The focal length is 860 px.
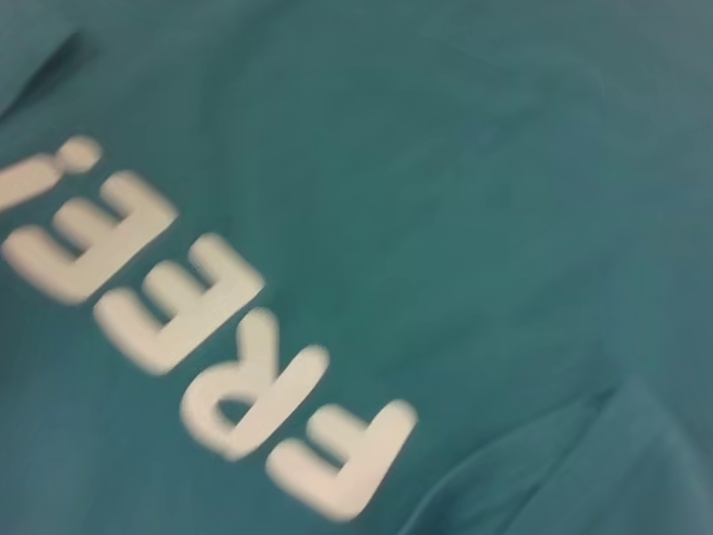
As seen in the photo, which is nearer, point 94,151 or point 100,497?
point 100,497

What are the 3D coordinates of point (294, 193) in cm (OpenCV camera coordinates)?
(-2.4, -2.9, 33.3)

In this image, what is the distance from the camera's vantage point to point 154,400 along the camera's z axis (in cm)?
27.5

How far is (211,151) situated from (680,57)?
0.801ft

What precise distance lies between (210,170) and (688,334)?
195 mm

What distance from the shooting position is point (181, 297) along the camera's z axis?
0.976 ft

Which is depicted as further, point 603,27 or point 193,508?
point 603,27

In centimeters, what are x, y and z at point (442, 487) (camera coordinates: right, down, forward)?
(2.8, 7.2, 28.2)

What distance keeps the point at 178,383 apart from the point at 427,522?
0.300 feet

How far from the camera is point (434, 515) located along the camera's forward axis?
0.276 meters

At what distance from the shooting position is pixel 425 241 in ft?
1.102

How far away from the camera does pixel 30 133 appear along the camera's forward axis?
1.045 feet

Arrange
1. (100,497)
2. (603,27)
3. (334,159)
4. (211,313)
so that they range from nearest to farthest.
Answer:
(100,497), (211,313), (334,159), (603,27)

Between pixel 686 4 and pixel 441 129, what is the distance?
0.588 ft

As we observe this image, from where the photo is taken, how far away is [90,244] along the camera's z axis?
0.300 metres

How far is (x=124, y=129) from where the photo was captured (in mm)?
330

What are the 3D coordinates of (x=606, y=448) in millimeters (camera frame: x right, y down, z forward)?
(87, 63, 303)

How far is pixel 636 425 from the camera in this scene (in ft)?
1.019

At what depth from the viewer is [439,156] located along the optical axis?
0.362m

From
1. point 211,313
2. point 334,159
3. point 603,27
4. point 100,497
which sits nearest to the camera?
point 100,497

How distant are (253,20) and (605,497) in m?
0.240

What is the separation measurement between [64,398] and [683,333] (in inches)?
9.03

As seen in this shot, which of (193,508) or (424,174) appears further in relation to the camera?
(424,174)
